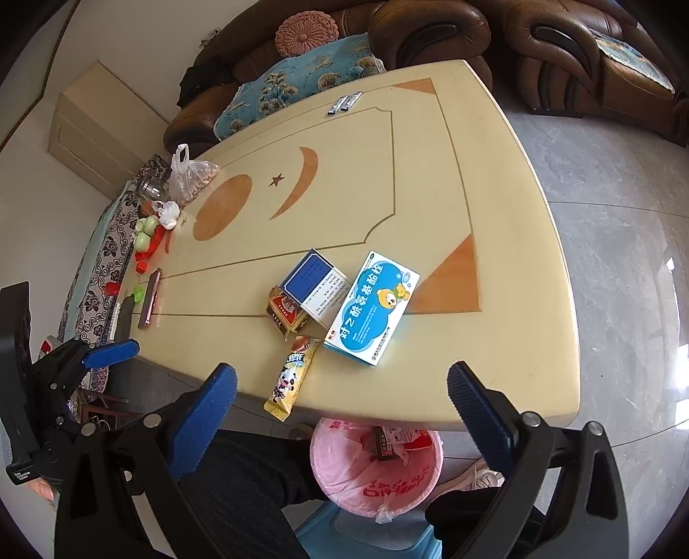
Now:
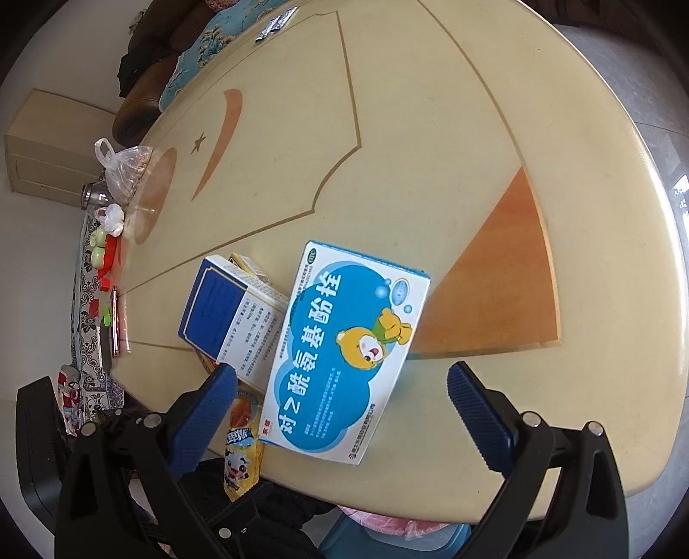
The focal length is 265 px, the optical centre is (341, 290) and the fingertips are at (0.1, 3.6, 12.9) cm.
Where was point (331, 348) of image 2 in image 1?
[374, 296]
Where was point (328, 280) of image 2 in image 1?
[377, 267]
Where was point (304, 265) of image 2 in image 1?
[367, 259]
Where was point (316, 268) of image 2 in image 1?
[373, 261]
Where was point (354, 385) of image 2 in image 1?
[381, 315]
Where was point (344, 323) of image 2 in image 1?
[381, 286]
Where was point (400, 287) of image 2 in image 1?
[406, 275]
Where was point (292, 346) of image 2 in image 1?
[356, 293]
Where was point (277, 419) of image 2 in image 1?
[339, 329]
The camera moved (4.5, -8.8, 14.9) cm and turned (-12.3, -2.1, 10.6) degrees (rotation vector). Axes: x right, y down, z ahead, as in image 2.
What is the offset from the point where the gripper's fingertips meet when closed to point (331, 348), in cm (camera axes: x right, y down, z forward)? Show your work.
Same point in image 1: (374, 296)
Lens distortion: small
Without the rotation = (374, 296) rotated by (12.3, 2.1, -10.6) degrees = (380, 231)
Shift in y = 231 - 348 = -117 px
Pixels from centre = 231 - 290 = -59 px
Depth = (focal length * move down - pixels from centre * move ahead) / shift = (265 * (-8.8) - (-59) * 14.9) / (-117) = (-2332 - (-879.1)) / (-117) = -1452.9 / (-117) = 12.4 cm
Right of the camera = (x - centre x) * depth / focal length = (331 - 341) * 12.4 / 265 = -0.5 cm
Down from the camera = (y - centre y) * depth / focal length = (348 - 290) * 12.4 / 265 = 2.7 cm
Offset = (right, down, depth) - fingertips = (-0.5, 2.7, 12.4) - (0.1, 3.6, 12.9) = (-0.6, -0.9, -0.5) cm
Would closing now pinch that exact spot? maybe
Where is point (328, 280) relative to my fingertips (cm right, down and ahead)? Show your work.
Same point in image 1: (377, 267)
Lens distortion: small
Without the rotation = (377, 267) rotated by (12.3, 2.1, -10.6) degrees = (378, 200)
Shift in y = 200 - 280 = -80 px
Pixels from centre = 200 - 290 = -90 px
Depth = (focal length * move down - pixels from centre * move ahead) / shift = (265 * (-8.8) - (-90) * 14.9) / (-80) = (-2332 - (-1341)) / (-80) = -991 / (-80) = 12.4 cm
Right of the camera = (x - centre x) * depth / focal length = (328 - 341) * 12.4 / 265 = -0.6 cm
Down from the camera = (y - centre y) * depth / focal length = (280 - 290) * 12.4 / 265 = -0.5 cm
Offset = (right, down, depth) - fingertips = (-0.6, -0.5, 12.4) - (0.1, 3.6, 12.9) = (-0.7, -4.1, -0.5) cm
Would closing now pinch that exact spot? no
